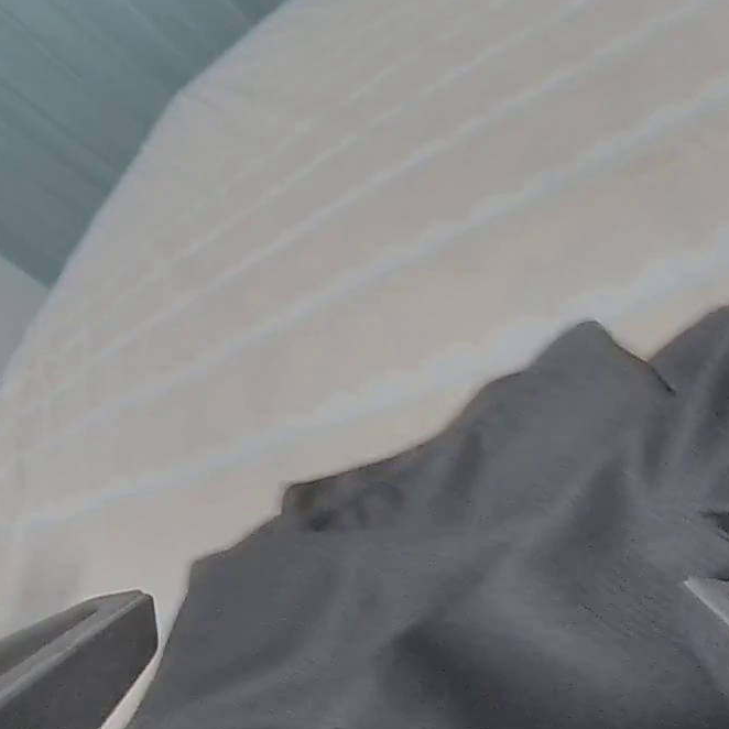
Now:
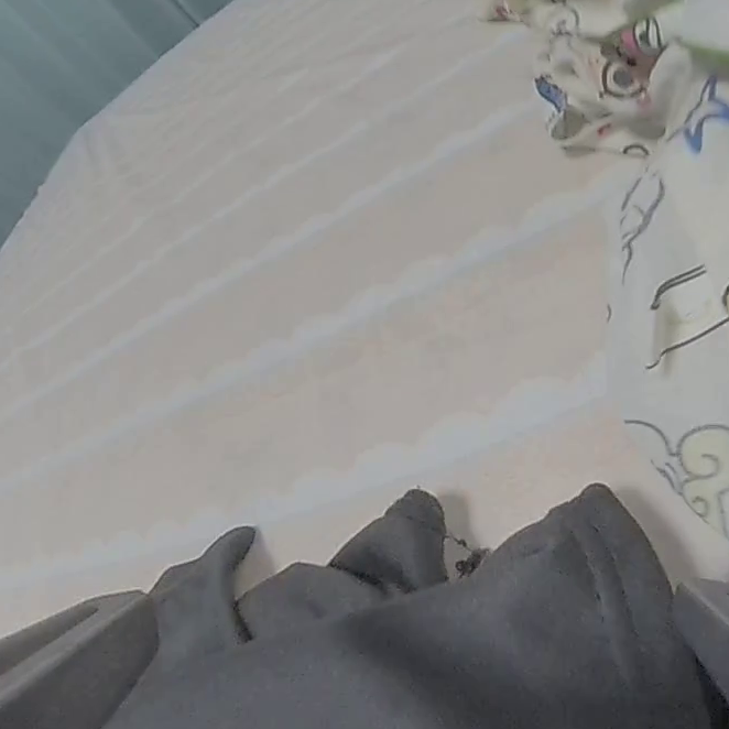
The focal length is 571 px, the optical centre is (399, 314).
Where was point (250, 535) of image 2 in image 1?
[596, 328]
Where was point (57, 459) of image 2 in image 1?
[251, 337]
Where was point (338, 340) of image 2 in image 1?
[644, 149]
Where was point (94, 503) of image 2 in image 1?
[324, 361]
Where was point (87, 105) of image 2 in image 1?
[181, 76]
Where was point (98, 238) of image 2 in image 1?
[249, 153]
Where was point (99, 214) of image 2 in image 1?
[242, 137]
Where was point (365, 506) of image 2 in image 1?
out of view
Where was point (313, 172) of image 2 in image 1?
[537, 40]
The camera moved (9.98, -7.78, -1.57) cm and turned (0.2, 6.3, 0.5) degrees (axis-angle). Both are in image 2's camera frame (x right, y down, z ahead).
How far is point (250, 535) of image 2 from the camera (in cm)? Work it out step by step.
Same point in image 1: (596, 328)
Lens distortion: too large to triangulate
Estimated depth ≈ 20.2 cm
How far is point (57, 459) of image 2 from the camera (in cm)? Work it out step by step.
Same point in image 1: (251, 337)
Lens distortion: too large to triangulate
Estimated depth ≈ 32.9 cm
